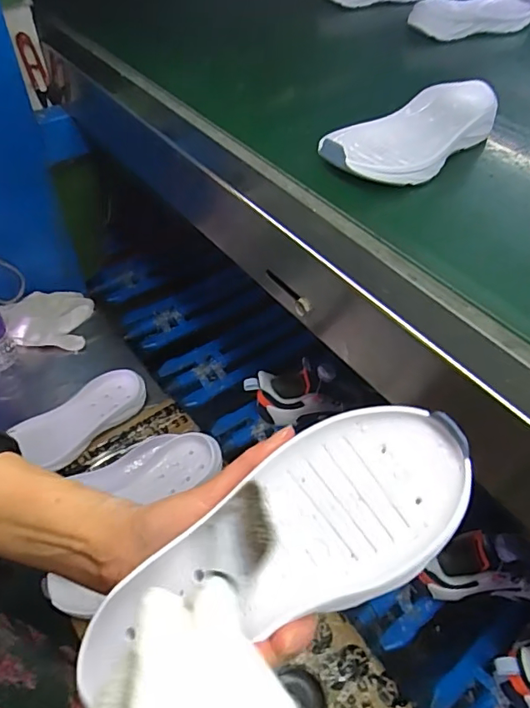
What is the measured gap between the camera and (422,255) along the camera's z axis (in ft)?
1.294

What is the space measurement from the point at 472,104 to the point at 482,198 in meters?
0.125

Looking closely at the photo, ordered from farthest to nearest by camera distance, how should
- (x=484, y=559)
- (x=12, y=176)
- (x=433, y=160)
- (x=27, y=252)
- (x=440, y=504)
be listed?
(x=27, y=252) > (x=12, y=176) > (x=484, y=559) > (x=433, y=160) > (x=440, y=504)

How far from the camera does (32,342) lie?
0.787m

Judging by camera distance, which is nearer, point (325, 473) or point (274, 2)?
point (325, 473)

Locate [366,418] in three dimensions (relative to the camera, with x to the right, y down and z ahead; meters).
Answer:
(0.055, 0.035, 0.278)

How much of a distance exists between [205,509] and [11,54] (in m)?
0.639

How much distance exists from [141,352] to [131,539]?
0.587m

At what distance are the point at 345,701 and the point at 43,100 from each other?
0.808 meters

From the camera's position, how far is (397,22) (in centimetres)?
80.7

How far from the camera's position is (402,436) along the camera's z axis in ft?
0.887

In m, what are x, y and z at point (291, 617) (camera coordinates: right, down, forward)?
(0.013, 0.126, 0.248)

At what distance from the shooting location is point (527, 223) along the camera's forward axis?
1.406 feet

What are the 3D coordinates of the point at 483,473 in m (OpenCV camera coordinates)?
(0.289, 0.157, 0.680)

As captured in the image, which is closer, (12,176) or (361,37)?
(12,176)

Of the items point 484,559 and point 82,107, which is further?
point 82,107

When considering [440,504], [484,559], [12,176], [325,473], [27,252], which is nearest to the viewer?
[440,504]

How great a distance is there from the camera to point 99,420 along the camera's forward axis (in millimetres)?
696

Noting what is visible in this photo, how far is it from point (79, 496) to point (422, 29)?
2.354 feet

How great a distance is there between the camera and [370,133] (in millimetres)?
481

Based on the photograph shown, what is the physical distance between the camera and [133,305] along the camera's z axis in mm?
914

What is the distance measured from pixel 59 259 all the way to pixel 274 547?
70.1cm

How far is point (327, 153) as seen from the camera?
1.434ft
